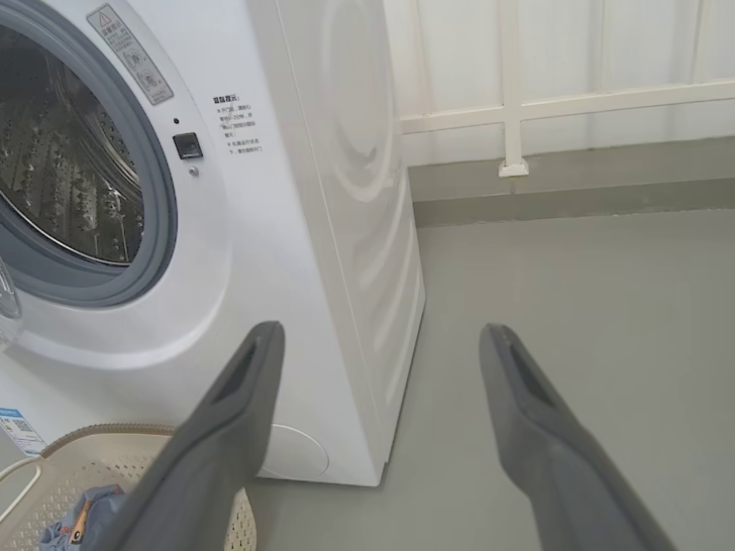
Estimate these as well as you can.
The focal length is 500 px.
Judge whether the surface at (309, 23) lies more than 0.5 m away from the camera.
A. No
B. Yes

A. No

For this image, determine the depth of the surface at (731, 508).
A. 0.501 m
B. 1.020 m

A. 0.501 m

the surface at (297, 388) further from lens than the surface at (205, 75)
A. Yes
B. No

A. Yes

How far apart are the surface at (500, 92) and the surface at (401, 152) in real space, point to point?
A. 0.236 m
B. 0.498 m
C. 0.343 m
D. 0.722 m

B. 0.498 m

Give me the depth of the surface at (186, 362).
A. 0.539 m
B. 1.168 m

A. 0.539 m

